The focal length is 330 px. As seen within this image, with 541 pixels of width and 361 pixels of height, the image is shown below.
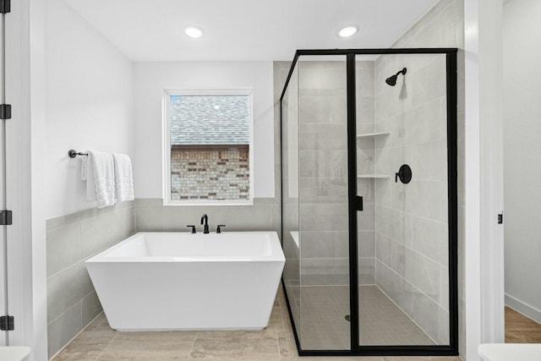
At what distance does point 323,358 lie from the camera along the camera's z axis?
218 centimetres

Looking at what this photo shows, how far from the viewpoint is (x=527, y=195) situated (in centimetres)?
269

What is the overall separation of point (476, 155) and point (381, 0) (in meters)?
1.26

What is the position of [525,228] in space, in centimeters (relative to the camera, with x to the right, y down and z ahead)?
(208, 39, 272)

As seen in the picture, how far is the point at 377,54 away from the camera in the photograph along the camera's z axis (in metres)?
2.12

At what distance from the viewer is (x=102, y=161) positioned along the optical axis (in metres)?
2.63

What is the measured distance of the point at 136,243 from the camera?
3176mm

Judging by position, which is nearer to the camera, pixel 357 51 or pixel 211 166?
pixel 357 51

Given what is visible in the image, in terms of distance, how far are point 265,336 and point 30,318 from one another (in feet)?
4.95

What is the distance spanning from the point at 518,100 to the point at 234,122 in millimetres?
2601

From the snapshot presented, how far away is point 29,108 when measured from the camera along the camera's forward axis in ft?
6.36

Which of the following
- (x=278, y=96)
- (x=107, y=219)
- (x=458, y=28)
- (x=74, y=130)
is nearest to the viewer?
(x=458, y=28)

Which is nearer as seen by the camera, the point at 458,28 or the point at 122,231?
the point at 458,28

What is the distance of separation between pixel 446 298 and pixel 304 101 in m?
1.57

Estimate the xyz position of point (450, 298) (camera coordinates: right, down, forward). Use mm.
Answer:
(1151, 753, 2131)

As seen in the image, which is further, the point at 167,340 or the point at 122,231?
the point at 122,231

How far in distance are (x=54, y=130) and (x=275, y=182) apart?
6.69 feet

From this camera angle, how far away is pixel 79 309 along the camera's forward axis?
2.57 m

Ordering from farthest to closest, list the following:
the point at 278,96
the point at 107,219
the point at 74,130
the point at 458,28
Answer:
1. the point at 278,96
2. the point at 107,219
3. the point at 74,130
4. the point at 458,28

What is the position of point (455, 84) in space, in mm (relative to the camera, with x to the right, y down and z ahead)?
(1169, -604, 2104)

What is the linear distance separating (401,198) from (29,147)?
2.29 metres

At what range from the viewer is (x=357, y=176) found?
215 centimetres

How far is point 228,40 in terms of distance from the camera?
2998mm
